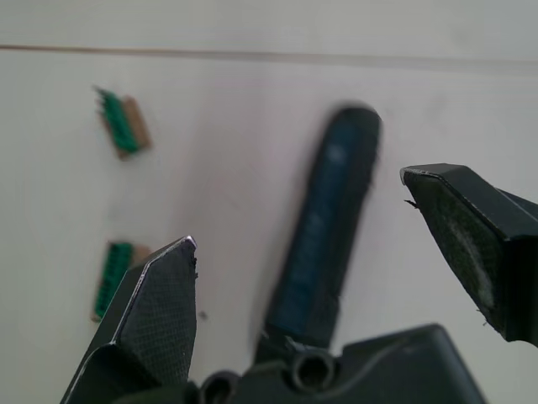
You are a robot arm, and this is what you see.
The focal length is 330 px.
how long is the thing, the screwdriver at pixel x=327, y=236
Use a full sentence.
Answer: The object referred to as the screwdriver at pixel x=327, y=236 is roughly 0.143 m long.
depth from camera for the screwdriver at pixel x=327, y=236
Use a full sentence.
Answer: The photo places the screwdriver at pixel x=327, y=236 at a depth of 0.176 m.
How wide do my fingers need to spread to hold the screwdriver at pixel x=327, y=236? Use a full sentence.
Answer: The physical width of the screwdriver at pixel x=327, y=236 comes out to 0.033 m.
